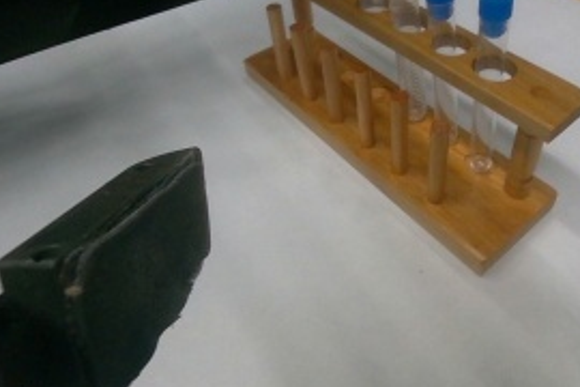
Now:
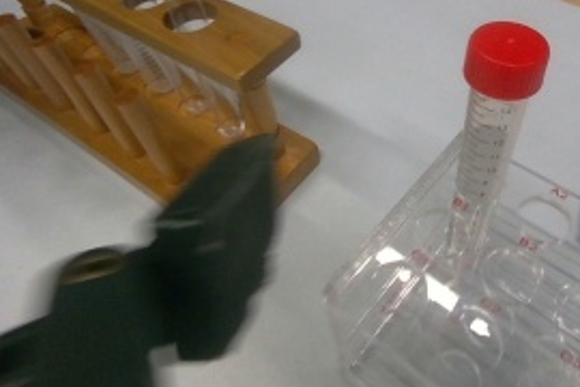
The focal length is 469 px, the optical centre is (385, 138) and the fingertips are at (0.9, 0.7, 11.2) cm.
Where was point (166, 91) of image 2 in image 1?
[417, 119]
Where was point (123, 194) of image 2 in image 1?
[379, 203]
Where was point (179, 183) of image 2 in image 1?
[439, 204]
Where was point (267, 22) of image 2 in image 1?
[565, 84]
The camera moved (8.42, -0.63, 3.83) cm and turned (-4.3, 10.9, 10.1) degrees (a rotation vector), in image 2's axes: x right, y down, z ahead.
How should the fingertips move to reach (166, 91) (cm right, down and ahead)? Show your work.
Same point in image 1: (417, 119)
Lens distortion: small
Corrected for the turn = (417, 119) rotated by (4.3, -10.9, -10.1) degrees = (321, 86)
Parallax in x = 321 - 166 = 155 px
Pixels from centre = 321 - 385 = -64 px
Depth = (focal length · move right - pixels from centre · move ahead) / parallax = (469 · 8.42 - (-64) · 3.83) / 155 = (3948.98 - (-245.12)) / 155 = 4194.1 / 155 = 27.1 cm
Right of the camera = (x - centre x) · depth / focal length = (166 - 385) · 27.1 / 469 = -12.7 cm
Down from the camera = (y - centre y) · depth / focal length = (91 - 138) · 27.1 / 469 = -2.7 cm
From the fingertips = (right, down, depth) - fingertips = (-12.7, -2.7, 27.1) - (0.9, 0.7, 11.2) = (-13.6, -3.4, 15.9) cm
Would closing now pinch that exact spot? no
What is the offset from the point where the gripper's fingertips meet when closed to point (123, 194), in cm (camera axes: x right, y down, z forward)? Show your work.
Same point in image 1: (379, 203)
Lens distortion: small
Corrected for the turn = (379, 203) rotated by (4.3, -10.9, -10.1) degrees = (298, 176)
Parallax in x = 298 - 123 = 175 px
Pixels from centre = 298 - 385 = -87 px
Depth = (focal length · move right - pixels from centre · move ahead) / parallax = (469 · 8.42 - (-87) · 3.83) / 175 = (3948.98 - (-333.21)) / 175 = 4282.19 / 175 = 24.5 cm
Right of the camera = (x - centre x) · depth / focal length = (123 - 385) · 24.5 / 469 = -13.7 cm
Down from the camera = (y - centre y) · depth / focal length = (194 - 138) · 24.5 / 469 = 2.9 cm
From the fingertips = (right, down, depth) - fingertips = (-13.7, 2.9, 24.5) - (0.9, 0.7, 11.2) = (-14.6, 2.2, 13.3) cm
Would closing now pinch that exact spot? no
